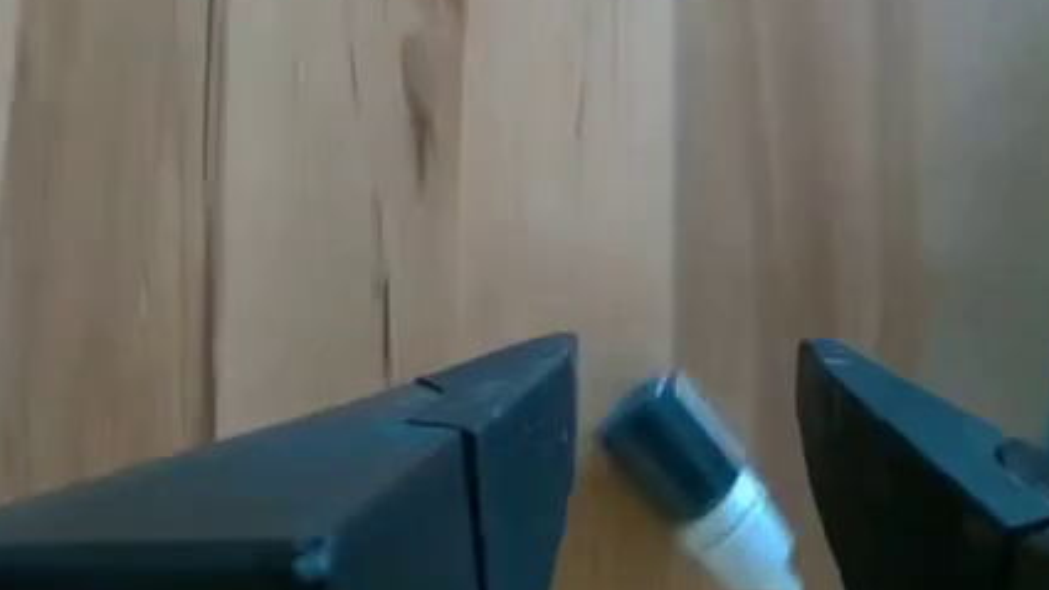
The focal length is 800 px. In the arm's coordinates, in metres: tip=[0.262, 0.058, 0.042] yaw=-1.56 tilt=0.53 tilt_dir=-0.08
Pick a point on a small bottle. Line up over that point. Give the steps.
Small bottle: pixel (699, 490)
Spot straight below the gripper: (661, 367)
Error right in the picture ≈ 0.007 m
Error up in the picture ≈ -0.023 m
Picture right, in the arm's axes = (cos(yaw), sin(yaw)) = (cos(-1.56), sin(-1.56)) = (0.011, -1.000)
Picture up, in the arm's axes = (-sin(yaw), cos(yaw)) = (1.000, 0.011)
Move = error right × picture right + error up × picture up = 0.007 × (0.011, -1.000) + (-0.023) × (1.000, 0.011) = (-0.023, -0.007) m
Target = tip + move = (0.262, 0.058) + (-0.023, -0.007) = (0.239, 0.051) m
Length of the move = √((-0.023)² + (-0.007)²) = 0.024 m
Lined up already (within 0.02 m)? 0.024 ≥ 0.02, so no
